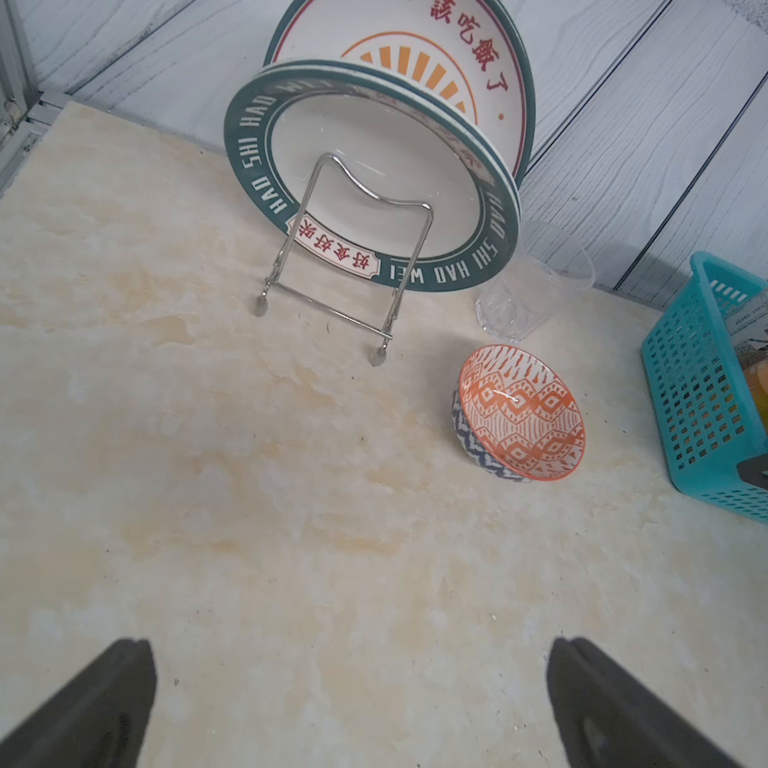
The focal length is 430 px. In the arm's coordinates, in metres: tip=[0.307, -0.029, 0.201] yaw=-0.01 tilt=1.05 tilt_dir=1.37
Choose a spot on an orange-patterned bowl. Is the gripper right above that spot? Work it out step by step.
Orange-patterned bowl: pixel (518, 422)
Spot straight below the gripper: (233, 672)
Offset right in the picture: about 0.227 m
Offset up in the picture: about 0.182 m
Picture right, in the arm's axes = (cos(yaw), sin(yaw)) = (cos(-0.01), sin(-0.01)) = (1.000, -0.010)
Picture up, in the arm's axes = (-sin(yaw), cos(yaw)) = (0.010, 1.000)
Move = offset right * picture right + offset up * picture up = 0.227 * (1.000, -0.010) + 0.182 * (0.010, 1.000) = (0.229, 0.180) m
Target = tip + move = (0.307, -0.029) + (0.229, 0.180) = (0.536, 0.151) m
Length of the move = sqrt(0.229^2 + 0.180^2) = 0.291 m
Lined up (within 0.02 m)? 0.291 >= 0.02, so no
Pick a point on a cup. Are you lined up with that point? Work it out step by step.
Cup: pixel (513, 302)
Spot straight below the gripper: (233, 672)
Offset right in the picture: about 0.222 m
Offset up in the picture: about 0.286 m
Picture right, in the arm's axes = (cos(yaw), sin(yaw)) = (cos(-0.01), sin(-0.01)) = (1.000, -0.010)
Picture up, in the arm's axes = (-sin(yaw), cos(yaw)) = (0.010, 1.000)
Move = offset right * picture right + offset up * picture up = 0.222 * (1.000, -0.010) + 0.286 * (0.010, 1.000) = (0.225, 0.284) m
Target = tip + move = (0.307, -0.029) + (0.225, 0.284) = (0.532, 0.255) m
Length of the move = sqrt(0.225^2 + 0.284^2) = 0.362 m
Lined up (within 0.02 m)? 0.362 >= 0.02, so no
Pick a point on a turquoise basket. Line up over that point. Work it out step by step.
Turquoise basket: pixel (710, 422)
Spot straight below the gripper: (233, 672)
Offset right in the picture: about 0.390 m
Offset up in the picture: about 0.182 m
Picture right, in the arm's axes = (cos(yaw), sin(yaw)) = (cos(-0.01), sin(-0.01)) = (1.000, -0.010)
Picture up, in the arm's axes = (-sin(yaw), cos(yaw)) = (0.010, 1.000)
Move = offset right * picture right + offset up * picture up = 0.390 * (1.000, -0.010) + 0.182 * (0.010, 1.000) = (0.392, 0.178) m
Target = tip + move = (0.307, -0.029) + (0.392, 0.178) = (0.699, 0.149) m
Length of the move = sqrt(0.392^2 + 0.178^2) = 0.431 m
Lined up already (within 0.02 m)? 0.431 >= 0.02, so no
